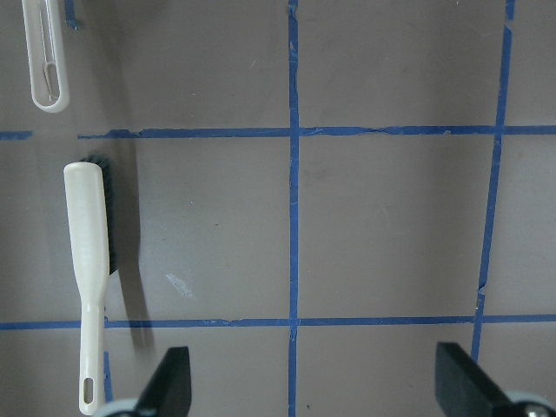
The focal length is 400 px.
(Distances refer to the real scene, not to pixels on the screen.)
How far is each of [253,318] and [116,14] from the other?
15.40 inches

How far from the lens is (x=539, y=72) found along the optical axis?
45.2cm

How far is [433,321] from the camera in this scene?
52.8cm

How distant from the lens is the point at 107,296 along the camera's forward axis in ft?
1.686

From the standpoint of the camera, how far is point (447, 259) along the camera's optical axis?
1.664 ft

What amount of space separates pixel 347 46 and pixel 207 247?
285mm

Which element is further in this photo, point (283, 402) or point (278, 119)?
point (283, 402)

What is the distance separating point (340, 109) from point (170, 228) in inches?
9.73

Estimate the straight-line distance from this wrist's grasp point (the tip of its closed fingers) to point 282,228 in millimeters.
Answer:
337

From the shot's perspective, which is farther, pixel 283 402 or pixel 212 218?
pixel 283 402

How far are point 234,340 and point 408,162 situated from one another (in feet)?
1.036

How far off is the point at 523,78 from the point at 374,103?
0.555ft

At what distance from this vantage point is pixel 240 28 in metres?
0.439

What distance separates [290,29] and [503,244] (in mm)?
365

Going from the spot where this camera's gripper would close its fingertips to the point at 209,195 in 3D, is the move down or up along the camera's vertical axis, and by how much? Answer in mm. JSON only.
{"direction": "up", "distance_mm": 75}

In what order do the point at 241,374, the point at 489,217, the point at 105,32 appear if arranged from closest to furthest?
the point at 105,32, the point at 489,217, the point at 241,374

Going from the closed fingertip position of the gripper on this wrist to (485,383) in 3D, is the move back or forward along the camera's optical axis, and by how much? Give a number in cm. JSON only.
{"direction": "back", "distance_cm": 4.5}

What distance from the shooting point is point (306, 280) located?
1.682 ft

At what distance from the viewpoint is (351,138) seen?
46.9 centimetres

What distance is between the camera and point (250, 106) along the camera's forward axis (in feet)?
1.509

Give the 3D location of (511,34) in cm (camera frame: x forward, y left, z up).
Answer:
(44.1, -25.6, 19.3)

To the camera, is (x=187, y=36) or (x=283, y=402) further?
(x=283, y=402)

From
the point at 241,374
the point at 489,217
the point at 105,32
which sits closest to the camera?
the point at 105,32

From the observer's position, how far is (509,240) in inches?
19.75

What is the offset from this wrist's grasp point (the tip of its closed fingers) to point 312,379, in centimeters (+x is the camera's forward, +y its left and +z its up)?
(38.6, -3.3, -17.2)

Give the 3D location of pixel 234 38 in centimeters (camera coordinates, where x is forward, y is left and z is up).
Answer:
(44.2, 4.9, 18.8)

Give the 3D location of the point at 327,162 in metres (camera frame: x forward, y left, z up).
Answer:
(0.476, -0.058, 0.057)
